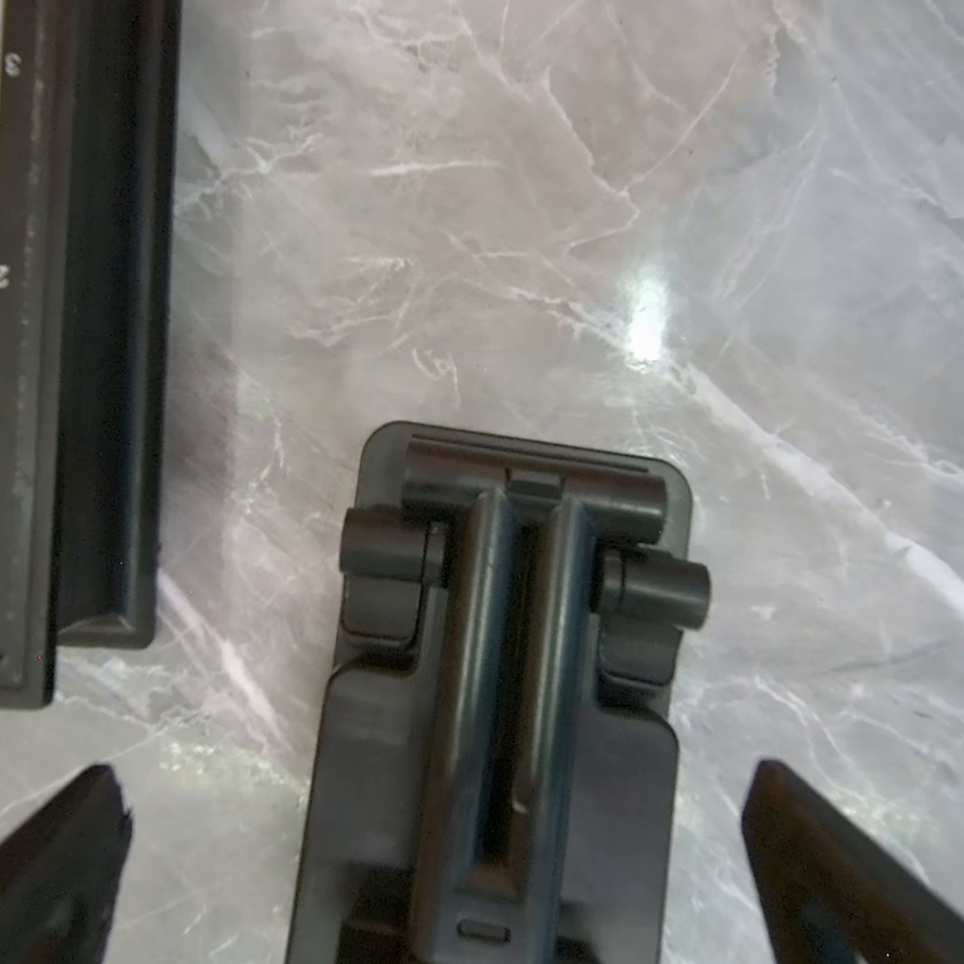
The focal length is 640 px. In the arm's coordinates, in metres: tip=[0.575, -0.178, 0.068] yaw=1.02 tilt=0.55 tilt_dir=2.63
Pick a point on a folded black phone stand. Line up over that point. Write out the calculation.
Folded black phone stand: at (495, 715)
Where the gripper would land: (440, 751)
Gap right in the picture ≈ 0.010 m
Gap up in the picture ≈ 0.005 m
Picture right, in the arm's axes = (cos(yaw), sin(yaw)) = (cos(1.02), sin(1.02)) = (0.523, 0.852)
Picture up, in the arm's axes = (-sin(yaw), cos(yaw)) = (-0.852, 0.523)
Move = gap right × picture right + gap up × picture up = 0.010 × (0.523, 0.852) + 0.005 × (-0.852, 0.523) = (0.001, 0.011) m
Goal = tip + move = (0.575, -0.178) + (0.001, 0.011) = (0.576, -0.167) m
Distance to move = √(0.001² + 0.011²) = 0.011 m
Lined up already (within 0.02 m)? 0.011 < 0.02, so yes
